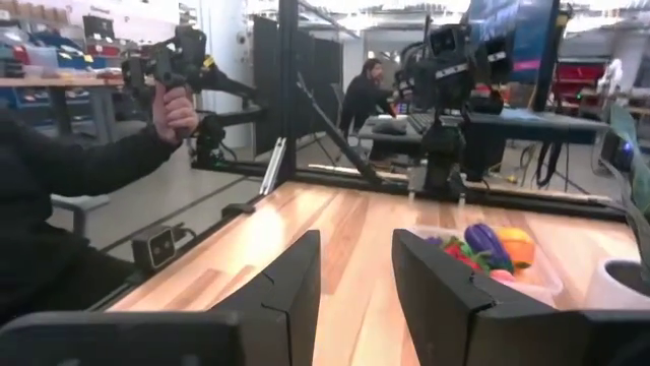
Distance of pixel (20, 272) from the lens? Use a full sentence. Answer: The picture puts pixel (20, 272) at a depth of 595 mm.
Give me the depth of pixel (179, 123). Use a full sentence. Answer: Looking through the camera, pixel (179, 123) is about 667 mm away.
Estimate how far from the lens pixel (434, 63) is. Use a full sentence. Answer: Measured from the camera, pixel (434, 63) is 551 mm away.
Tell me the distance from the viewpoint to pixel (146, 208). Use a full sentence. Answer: Measured from the camera, pixel (146, 208) is 2740 mm away.
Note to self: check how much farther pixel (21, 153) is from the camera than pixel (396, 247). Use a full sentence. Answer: The depth of pixel (21, 153) minus the depth of pixel (396, 247) comes out to 547 mm.
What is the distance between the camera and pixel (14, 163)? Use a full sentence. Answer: In this image, the depth of pixel (14, 163) is roughly 629 mm.
